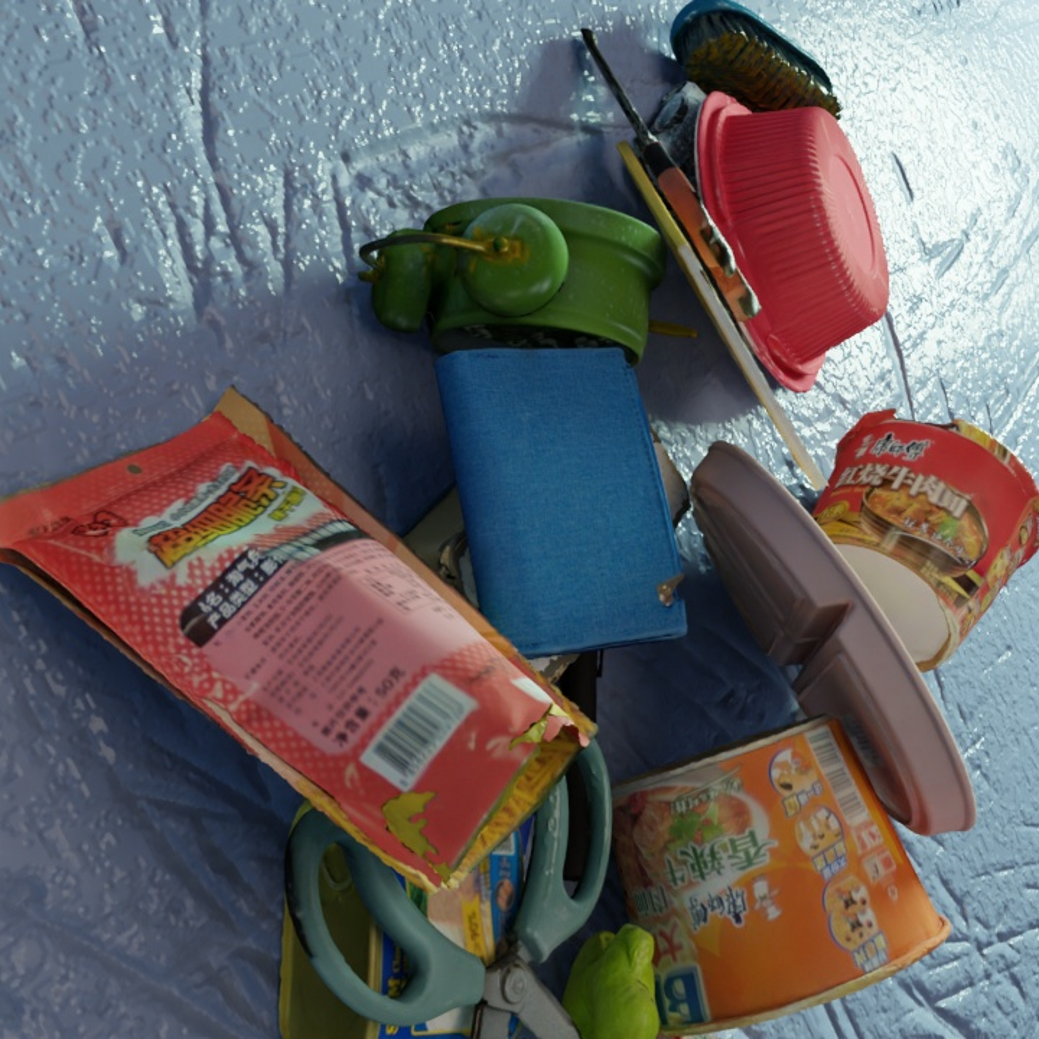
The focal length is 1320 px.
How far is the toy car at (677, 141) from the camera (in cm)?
80.6
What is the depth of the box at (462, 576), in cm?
63.2
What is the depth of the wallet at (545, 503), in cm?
57.1
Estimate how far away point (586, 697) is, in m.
0.635
